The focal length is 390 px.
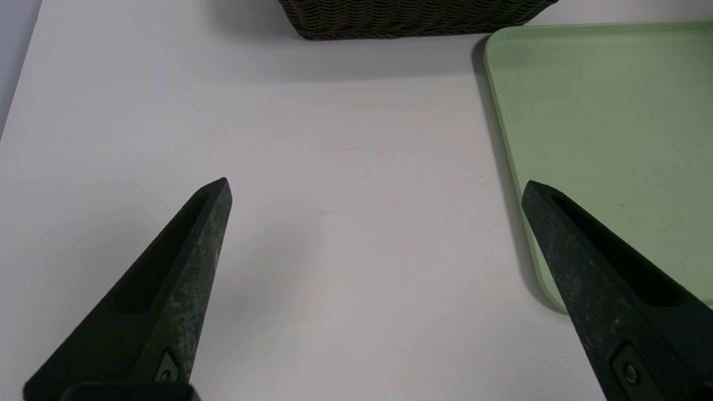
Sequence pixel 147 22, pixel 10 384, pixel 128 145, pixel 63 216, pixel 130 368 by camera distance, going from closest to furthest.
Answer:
pixel 130 368
pixel 10 384
pixel 63 216
pixel 128 145
pixel 147 22

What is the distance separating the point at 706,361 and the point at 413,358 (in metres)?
0.22

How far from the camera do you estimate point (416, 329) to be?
0.907ft

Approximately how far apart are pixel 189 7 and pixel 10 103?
0.18 m

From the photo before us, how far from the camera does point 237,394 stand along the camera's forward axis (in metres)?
0.26

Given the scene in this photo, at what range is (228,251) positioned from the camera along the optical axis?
29.4 cm

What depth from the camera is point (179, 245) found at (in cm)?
8.9

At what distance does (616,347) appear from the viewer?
0.08 metres

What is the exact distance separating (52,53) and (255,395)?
36.0 centimetres

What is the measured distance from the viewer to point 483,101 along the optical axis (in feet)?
1.17

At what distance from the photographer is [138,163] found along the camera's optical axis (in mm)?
319

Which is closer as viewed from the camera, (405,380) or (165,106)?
(405,380)

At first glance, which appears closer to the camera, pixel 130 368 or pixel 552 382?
pixel 130 368

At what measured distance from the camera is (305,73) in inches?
14.20

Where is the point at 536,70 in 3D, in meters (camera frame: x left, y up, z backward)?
(-0.168, 0.121, -0.370)

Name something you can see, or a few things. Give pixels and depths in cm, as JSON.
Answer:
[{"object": "green tray", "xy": [617, 135], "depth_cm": 34.4}]

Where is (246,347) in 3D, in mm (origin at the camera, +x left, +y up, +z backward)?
(76, -101, -267)

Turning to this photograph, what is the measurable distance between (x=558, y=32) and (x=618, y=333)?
384 millimetres
